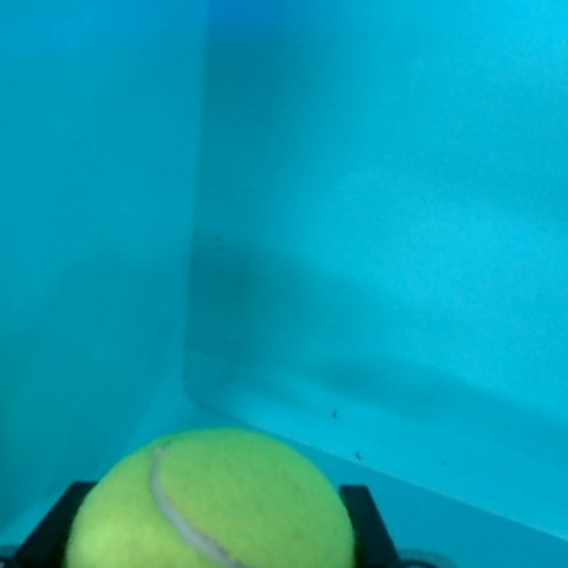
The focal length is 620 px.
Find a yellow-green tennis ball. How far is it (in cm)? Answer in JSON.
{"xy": [208, 557], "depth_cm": 10.6}
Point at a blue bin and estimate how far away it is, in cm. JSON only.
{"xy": [395, 192], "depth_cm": 16.3}
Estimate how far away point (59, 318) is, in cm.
14.3
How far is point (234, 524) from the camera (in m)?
0.111
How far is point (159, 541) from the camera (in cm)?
10.8
